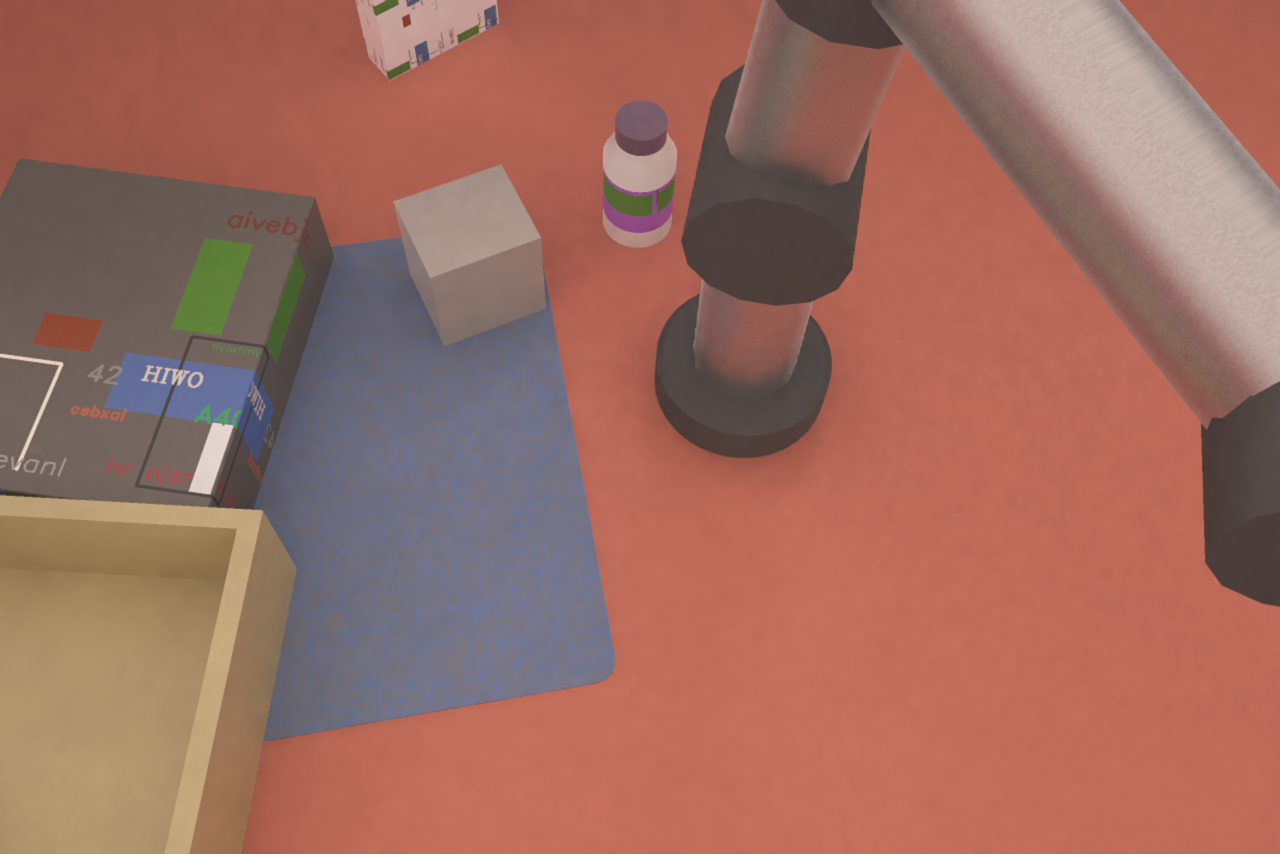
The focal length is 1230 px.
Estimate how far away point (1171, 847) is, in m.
0.601
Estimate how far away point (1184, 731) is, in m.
0.629
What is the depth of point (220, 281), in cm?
67.0
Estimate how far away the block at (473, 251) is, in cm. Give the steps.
True size: about 8.7 cm
Edge pixels: (448, 183), (501, 324)
Size in pixels = sqrt((501 - 448)^2 + (324 - 183)^2) = 151 px
Depth = focal length * true size / size in pixels = 1230 * 8.7 / 151 = 70.9 cm
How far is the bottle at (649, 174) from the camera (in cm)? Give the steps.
True size: about 4.2 cm
Edge pixels: (603, 174), (675, 174)
Size in pixels = 675 - 603 = 72 px
Depth = focal length * true size / size in pixels = 1230 * 4.2 / 72 = 71.8 cm
